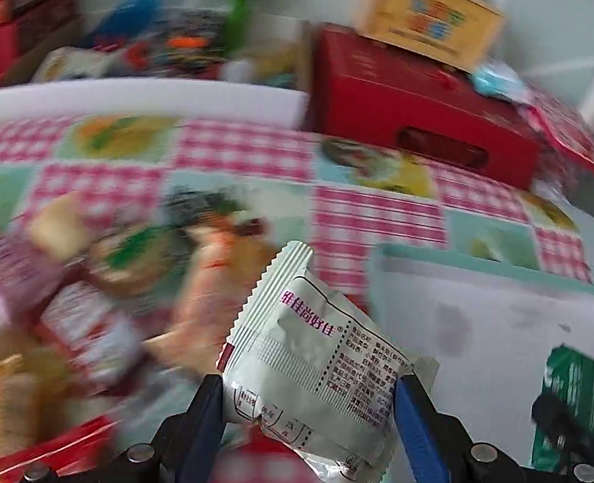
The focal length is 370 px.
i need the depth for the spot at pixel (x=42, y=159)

around 276 millimetres

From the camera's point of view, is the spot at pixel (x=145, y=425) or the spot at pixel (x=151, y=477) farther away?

the spot at pixel (x=145, y=425)

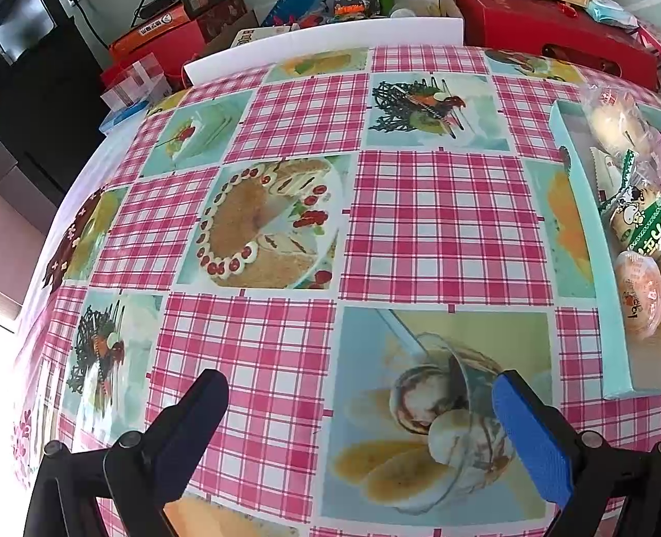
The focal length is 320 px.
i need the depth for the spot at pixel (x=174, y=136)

around 309 millimetres

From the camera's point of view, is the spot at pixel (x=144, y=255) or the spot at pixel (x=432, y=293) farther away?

the spot at pixel (x=144, y=255)

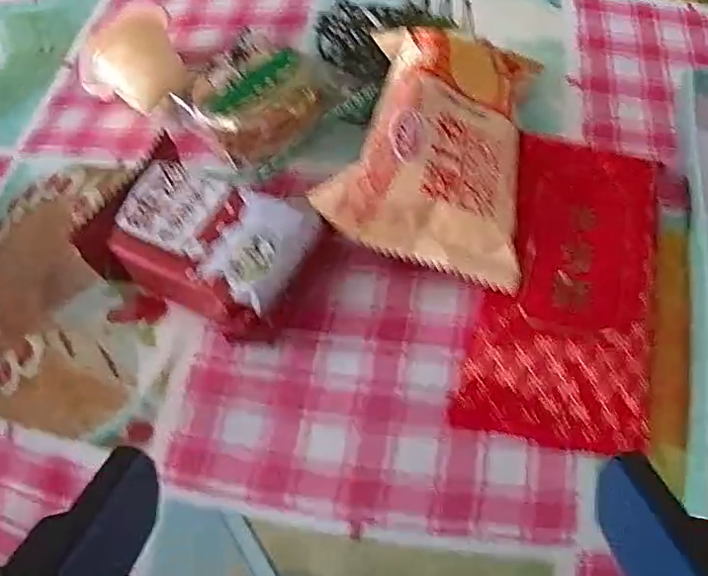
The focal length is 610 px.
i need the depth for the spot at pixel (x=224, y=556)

around 158 millimetres

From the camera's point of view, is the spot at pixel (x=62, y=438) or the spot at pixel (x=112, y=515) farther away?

the spot at pixel (x=62, y=438)

